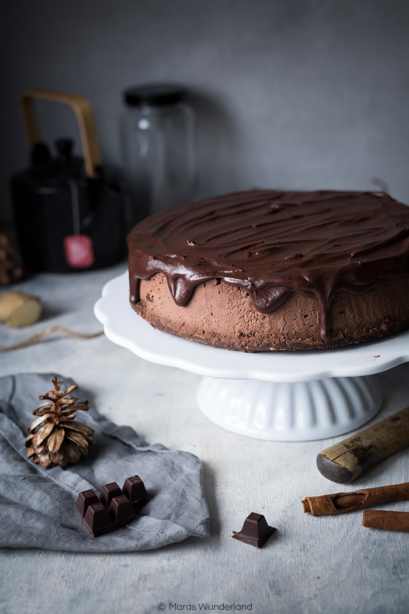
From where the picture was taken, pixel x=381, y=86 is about 0.924 m away.
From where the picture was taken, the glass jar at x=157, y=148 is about 0.956 m away.
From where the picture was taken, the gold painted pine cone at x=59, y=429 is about 0.589 m away.
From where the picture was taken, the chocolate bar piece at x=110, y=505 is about 0.541 m away.
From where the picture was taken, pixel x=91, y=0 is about 0.946 m away.
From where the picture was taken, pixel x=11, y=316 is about 0.787 m away.
